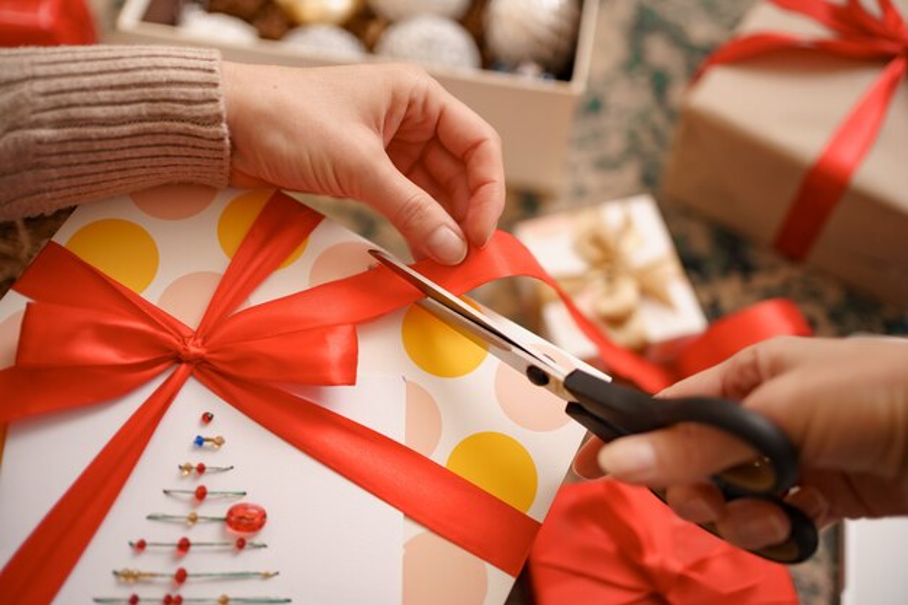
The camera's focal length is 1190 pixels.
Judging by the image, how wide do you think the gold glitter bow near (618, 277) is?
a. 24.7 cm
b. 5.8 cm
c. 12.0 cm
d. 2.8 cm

b.

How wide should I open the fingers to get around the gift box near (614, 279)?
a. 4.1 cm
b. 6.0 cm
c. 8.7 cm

c.

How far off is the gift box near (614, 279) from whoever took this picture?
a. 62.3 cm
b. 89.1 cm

a.

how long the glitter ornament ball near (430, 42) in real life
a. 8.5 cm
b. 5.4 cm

b.

